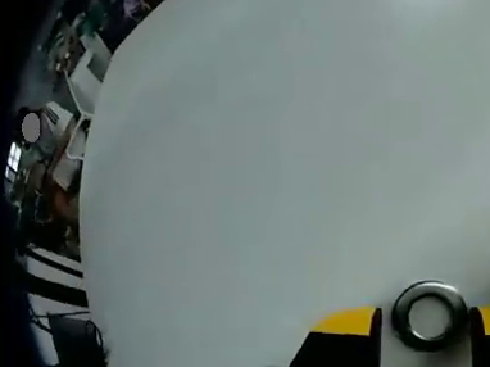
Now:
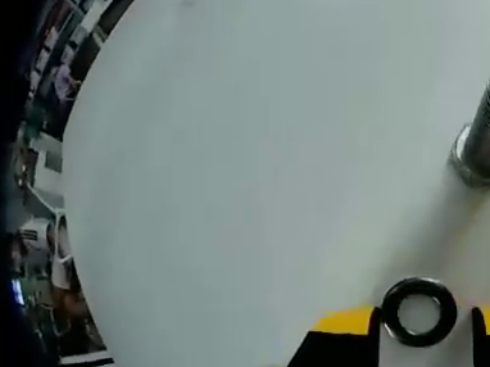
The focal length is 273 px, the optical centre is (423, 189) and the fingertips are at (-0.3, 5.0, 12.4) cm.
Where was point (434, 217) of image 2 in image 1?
[470, 279]
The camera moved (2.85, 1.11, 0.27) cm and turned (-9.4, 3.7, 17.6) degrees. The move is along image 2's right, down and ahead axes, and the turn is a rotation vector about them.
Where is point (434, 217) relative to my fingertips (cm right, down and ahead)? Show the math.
Match in image 1: (470, 279)
Lens distortion: too large to triangulate
Estimated depth ~ 13.3 cm
Right of the camera = (x - centre x) * depth / focal length = (434 - 423) * 13.3 / 273 = 0.5 cm
Down from the camera = (y - centre y) * depth / focal length = (217 - 189) * 13.3 / 273 = 1.4 cm
Offset = (right, down, depth) - fingertips = (0.5, 1.4, 13.3) - (-0.3, 5.0, 12.4) = (0.8, -3.6, 0.9) cm
Is that point where the fingertips would close? no
